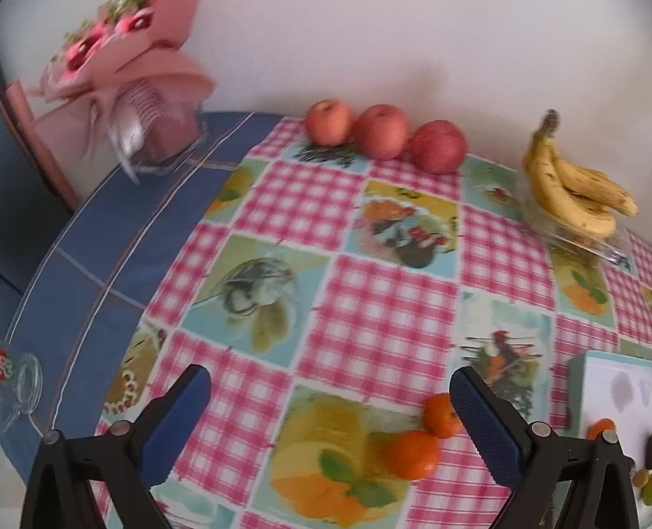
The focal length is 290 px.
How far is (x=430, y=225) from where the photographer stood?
0.992 ft

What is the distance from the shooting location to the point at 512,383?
0.21 m

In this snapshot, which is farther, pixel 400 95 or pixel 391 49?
pixel 400 95

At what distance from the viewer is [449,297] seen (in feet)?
0.84

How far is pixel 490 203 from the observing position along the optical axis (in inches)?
13.11

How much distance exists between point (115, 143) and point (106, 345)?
0.26 meters

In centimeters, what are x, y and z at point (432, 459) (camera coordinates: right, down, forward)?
(7.6, 13.7, 15.9)

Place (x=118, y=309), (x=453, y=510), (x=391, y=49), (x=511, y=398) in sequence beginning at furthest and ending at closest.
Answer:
(x=391, y=49)
(x=118, y=309)
(x=511, y=398)
(x=453, y=510)

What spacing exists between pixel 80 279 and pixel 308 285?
0.31 metres

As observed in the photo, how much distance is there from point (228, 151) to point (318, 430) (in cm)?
39.2

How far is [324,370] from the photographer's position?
0.23m

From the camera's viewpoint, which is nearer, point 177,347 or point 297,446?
point 297,446

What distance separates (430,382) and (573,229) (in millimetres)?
236

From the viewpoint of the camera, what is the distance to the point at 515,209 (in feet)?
1.07

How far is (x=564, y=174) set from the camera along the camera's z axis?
0.817ft

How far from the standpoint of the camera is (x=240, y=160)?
38.2 cm

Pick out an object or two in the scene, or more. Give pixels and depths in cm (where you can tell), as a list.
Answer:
- white tray [628,393]
- clear dish [604,246]
- table [370,309]: 25.5 cm

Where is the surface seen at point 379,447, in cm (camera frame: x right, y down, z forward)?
(4.2, 14.3, 18.9)
